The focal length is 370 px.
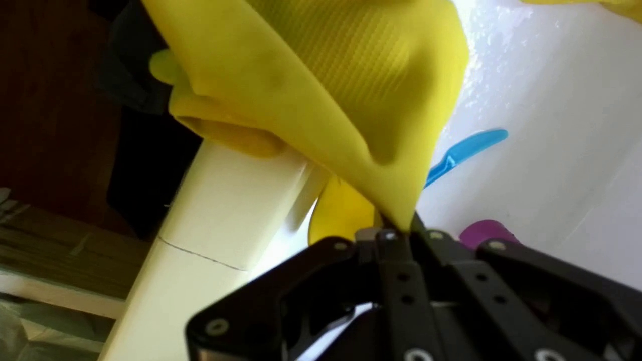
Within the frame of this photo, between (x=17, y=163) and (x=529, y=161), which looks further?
(x=17, y=163)

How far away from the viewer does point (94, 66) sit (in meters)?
0.944

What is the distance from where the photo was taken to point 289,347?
0.316 feet

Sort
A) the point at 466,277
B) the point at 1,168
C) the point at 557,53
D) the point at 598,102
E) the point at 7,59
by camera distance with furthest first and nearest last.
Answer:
the point at 1,168 > the point at 7,59 > the point at 598,102 > the point at 557,53 > the point at 466,277

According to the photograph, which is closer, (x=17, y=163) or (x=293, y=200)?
(x=293, y=200)

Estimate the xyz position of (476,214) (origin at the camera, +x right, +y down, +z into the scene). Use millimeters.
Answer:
(188, 40, 453)

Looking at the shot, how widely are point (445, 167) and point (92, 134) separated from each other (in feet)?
3.197

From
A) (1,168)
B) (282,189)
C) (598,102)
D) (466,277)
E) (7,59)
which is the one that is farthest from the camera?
(1,168)

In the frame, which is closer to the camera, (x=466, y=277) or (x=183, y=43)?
(x=466, y=277)

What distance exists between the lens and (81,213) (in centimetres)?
107.5

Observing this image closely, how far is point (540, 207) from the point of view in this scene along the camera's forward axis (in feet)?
1.535

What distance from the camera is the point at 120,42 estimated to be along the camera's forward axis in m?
0.821

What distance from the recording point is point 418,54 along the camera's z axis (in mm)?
152

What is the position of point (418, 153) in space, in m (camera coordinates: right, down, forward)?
(0.037, -0.011, 0.145)

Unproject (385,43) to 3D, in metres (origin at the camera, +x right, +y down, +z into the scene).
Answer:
(0.026, -0.057, 0.151)

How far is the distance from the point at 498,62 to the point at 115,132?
983 mm

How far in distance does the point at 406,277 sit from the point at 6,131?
1225 millimetres

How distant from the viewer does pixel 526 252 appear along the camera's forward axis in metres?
0.117

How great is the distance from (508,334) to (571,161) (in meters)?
0.465

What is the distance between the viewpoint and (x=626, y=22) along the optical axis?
1.321ft

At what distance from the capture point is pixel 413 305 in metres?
0.086

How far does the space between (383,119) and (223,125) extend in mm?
69

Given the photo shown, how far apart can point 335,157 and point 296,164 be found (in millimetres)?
46
